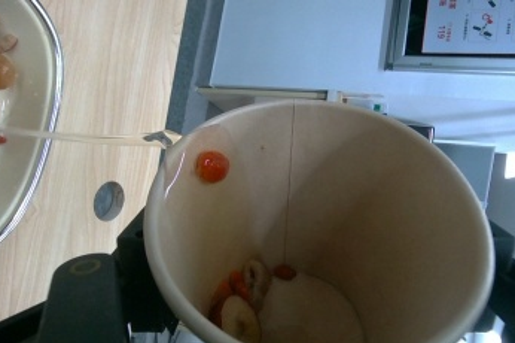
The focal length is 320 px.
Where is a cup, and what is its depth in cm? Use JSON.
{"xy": [314, 230], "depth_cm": 13.6}
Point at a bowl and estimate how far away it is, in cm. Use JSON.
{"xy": [33, 149], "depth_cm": 17.4}
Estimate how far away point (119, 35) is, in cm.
38.1
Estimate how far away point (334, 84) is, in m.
1.469
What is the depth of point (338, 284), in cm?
14.1
